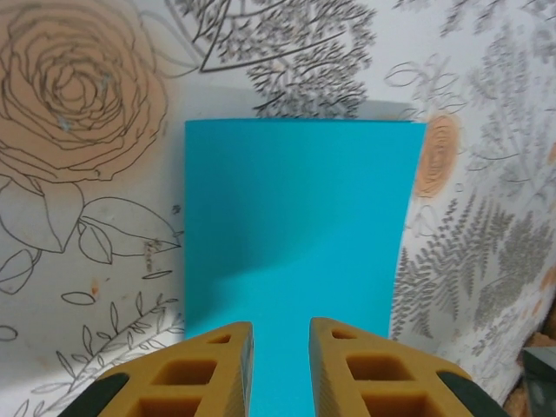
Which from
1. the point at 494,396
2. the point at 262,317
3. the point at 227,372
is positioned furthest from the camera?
the point at 494,396

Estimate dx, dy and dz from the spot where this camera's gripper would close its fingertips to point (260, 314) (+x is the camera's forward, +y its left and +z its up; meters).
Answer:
(0.023, 0.007, -0.001)

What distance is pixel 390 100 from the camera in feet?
0.42

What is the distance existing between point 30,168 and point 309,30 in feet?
0.26

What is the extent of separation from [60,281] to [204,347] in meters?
0.04

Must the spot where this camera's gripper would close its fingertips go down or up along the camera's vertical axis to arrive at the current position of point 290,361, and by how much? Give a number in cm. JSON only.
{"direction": "down", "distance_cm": 2.6}

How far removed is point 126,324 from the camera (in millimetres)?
91

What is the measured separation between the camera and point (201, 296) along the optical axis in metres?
0.10

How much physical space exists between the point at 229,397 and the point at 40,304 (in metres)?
0.05

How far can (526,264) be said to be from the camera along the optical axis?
308mm

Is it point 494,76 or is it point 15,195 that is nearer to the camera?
point 15,195

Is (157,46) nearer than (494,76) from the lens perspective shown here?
Yes

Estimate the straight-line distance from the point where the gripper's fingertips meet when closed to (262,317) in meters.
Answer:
0.03

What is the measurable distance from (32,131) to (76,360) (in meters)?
0.06

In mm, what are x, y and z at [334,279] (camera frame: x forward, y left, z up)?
(132, -23, -27)

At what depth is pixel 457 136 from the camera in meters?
0.17

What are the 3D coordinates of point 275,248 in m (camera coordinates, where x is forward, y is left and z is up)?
(0.112, 0.000, -0.013)

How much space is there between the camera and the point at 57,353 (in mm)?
83

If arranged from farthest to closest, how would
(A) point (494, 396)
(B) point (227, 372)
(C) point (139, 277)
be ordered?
(A) point (494, 396), (C) point (139, 277), (B) point (227, 372)

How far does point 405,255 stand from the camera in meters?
0.17

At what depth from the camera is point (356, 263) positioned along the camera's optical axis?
0.14m

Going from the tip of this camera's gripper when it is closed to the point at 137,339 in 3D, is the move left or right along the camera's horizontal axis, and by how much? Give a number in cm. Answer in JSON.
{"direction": "left", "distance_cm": 4.0}

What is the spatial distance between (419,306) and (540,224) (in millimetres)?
184

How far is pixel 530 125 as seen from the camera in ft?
0.71

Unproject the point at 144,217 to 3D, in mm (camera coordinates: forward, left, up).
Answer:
(86, 33, -2)

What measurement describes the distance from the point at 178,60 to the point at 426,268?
0.546ft

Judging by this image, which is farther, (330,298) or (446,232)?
(446,232)
